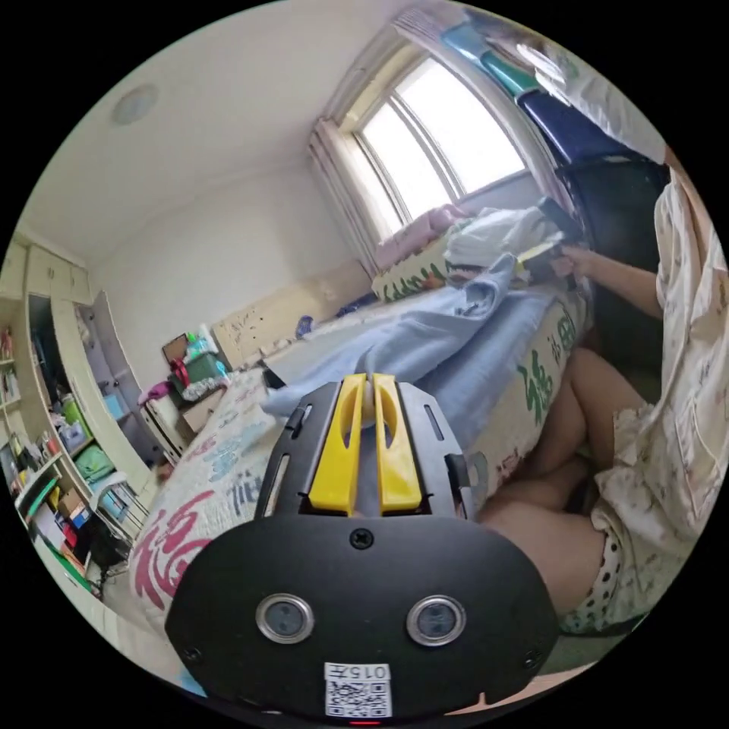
[request] quick check: the surface at x=421, y=197 or the surface at x=241, y=280 closer to cam?
[reply] surface at x=421, y=197
[request] I want the depth gap: how far behind the surface at x=203, y=394 is the surface at x=228, y=317? Answer in feet.
[reply] 1.7
[request] Looking at this photo, what's the depth of the surface at x=294, y=249? Answer in feet.
[reply] 8.1
[request] Length of the straight line joining the surface at x=434, y=452 and the surface at x=203, y=394? Answer in feet.
[reply] 7.4
[request] How much distance separates the camera from the surface at x=184, y=393? Answer in feet.
[reply] 5.4
